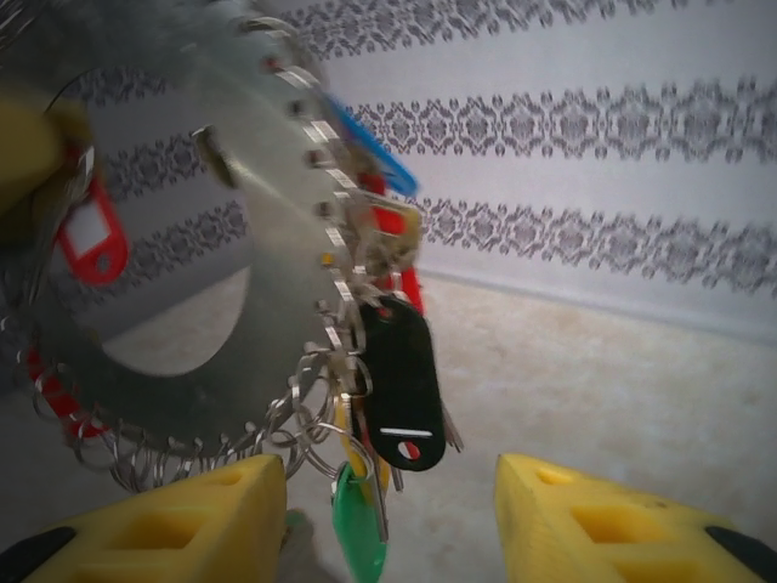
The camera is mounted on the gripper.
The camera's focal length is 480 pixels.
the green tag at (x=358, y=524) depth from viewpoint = 0.13m.
